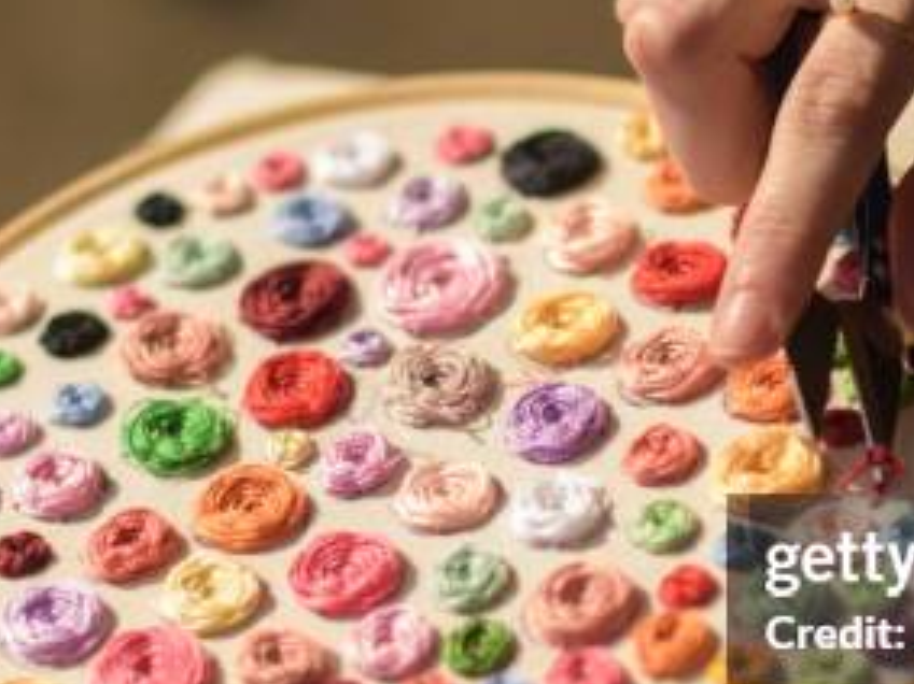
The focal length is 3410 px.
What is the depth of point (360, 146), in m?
0.723
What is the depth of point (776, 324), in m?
0.624
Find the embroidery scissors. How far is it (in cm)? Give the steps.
Position in the image: (854, 327)
Opposite edges: (821, 437), (880, 166)
Size in the image = √((880 − 821)² + (437 − 166)²) = 277 px
True size ≈ 5.2 cm
Depth = focal length × true size / size in the image = 3410 × 5.2 / 277 = 64.0 cm
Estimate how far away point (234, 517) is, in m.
0.642
